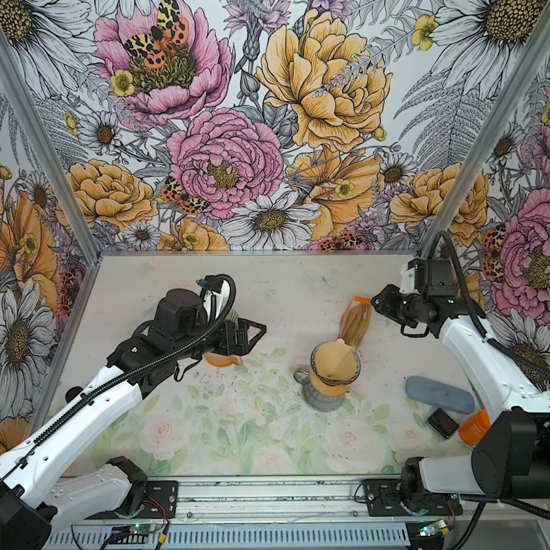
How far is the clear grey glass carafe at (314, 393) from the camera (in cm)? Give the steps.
Physical size ≈ 12.7 cm
Edges: (292, 379), (337, 407)
Size in the image = √((337 - 292)² + (407 - 379)²) = 53 px
Focal length ≈ 350 px
Depth = focal length × physical size / size in the image = 350 × 12.7 / 53 = 83.9 cm
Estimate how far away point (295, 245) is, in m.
1.275
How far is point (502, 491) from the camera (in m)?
0.429
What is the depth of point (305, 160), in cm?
102.0
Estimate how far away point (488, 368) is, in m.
0.490
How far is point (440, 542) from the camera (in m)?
0.709
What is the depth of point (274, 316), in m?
1.079
